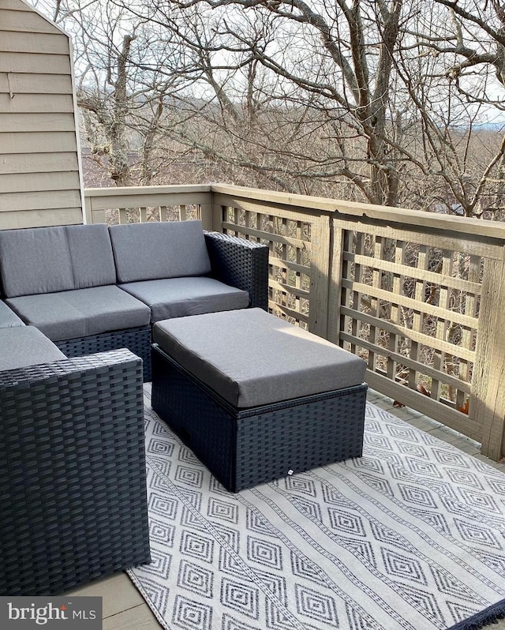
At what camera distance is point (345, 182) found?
22.7ft

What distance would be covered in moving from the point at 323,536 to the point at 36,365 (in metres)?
1.13

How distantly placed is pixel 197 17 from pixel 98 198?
3.22m

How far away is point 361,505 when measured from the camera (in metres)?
2.33

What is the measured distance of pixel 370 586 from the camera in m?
1.89

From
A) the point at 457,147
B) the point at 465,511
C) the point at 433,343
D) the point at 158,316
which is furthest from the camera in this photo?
the point at 457,147

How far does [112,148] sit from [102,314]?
5.20 m

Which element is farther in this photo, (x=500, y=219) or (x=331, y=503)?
(x=500, y=219)

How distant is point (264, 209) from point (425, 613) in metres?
2.80

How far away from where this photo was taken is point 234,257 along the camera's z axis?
3.93m

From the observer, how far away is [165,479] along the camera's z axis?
2.52 m

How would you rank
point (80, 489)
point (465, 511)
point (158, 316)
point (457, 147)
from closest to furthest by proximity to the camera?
point (80, 489), point (465, 511), point (158, 316), point (457, 147)

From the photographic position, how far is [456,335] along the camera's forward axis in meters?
6.30

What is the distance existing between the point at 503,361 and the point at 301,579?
4.15 ft

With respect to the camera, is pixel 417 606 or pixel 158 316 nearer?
pixel 417 606

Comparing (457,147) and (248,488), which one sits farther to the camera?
(457,147)

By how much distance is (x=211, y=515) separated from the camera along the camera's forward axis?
2.26 metres

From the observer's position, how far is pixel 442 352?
115 inches

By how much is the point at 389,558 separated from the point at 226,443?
2.36 ft

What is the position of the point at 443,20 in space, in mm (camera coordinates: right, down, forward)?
(1741, -2692, 5605)

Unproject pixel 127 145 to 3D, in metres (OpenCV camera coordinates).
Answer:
(-1.62, -2.20, 7.97)

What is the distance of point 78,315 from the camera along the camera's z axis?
3254 millimetres

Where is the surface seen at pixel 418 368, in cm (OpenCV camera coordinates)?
(83, 26, 305)
